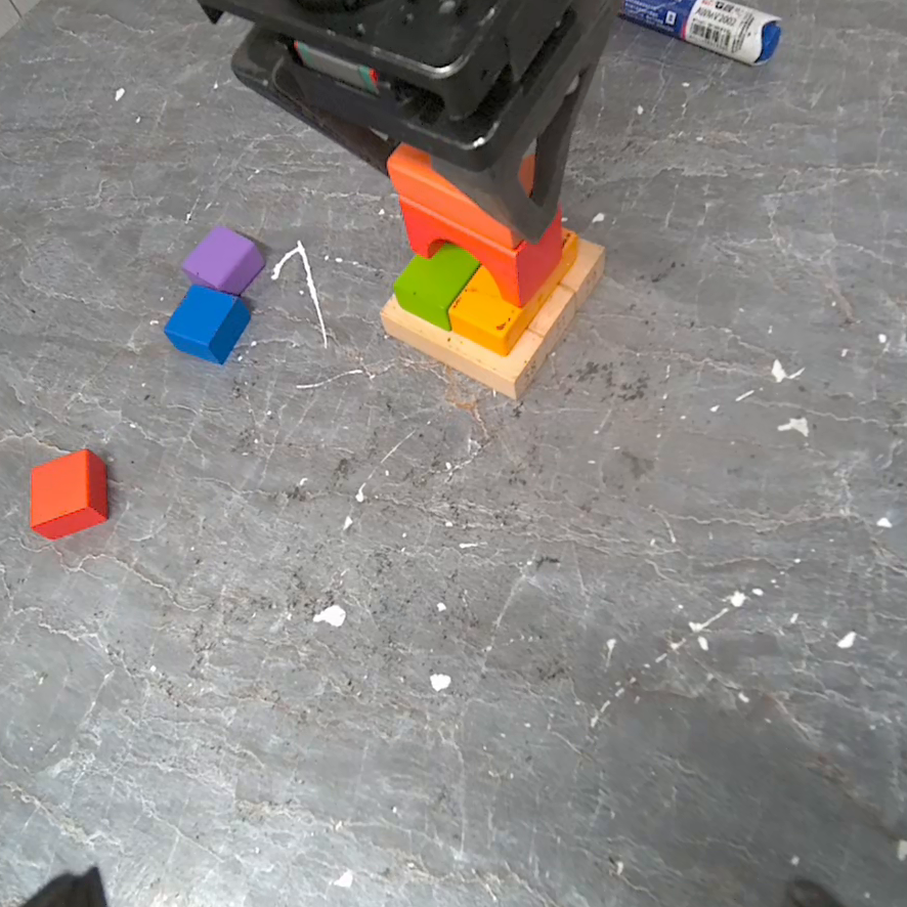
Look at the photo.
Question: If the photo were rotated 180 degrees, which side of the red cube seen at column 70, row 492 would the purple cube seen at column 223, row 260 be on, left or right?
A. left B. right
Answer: A

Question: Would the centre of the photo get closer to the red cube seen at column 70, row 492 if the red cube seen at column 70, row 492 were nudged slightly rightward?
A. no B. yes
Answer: B

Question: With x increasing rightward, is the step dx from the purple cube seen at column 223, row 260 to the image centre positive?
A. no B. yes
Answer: B

